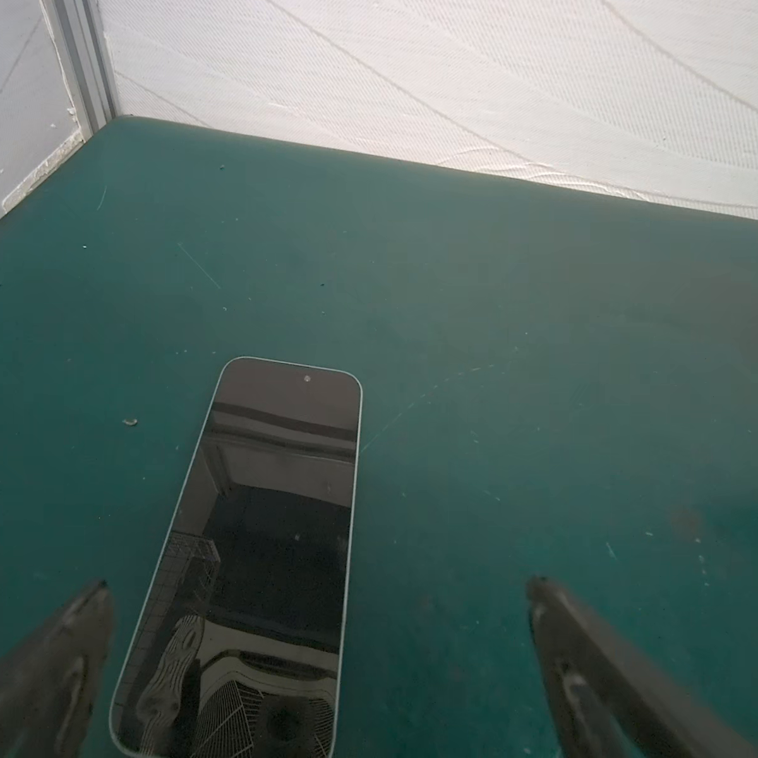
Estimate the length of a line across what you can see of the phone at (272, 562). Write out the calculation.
Actual size ≈ 7.2 cm
Endpoints: (162, 553), (347, 569)
Size in pixels = √((347 - 162)² + (569 - 553)²) = 186 px
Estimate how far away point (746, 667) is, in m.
0.157
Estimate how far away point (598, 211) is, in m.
0.359
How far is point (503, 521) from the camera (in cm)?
18.6
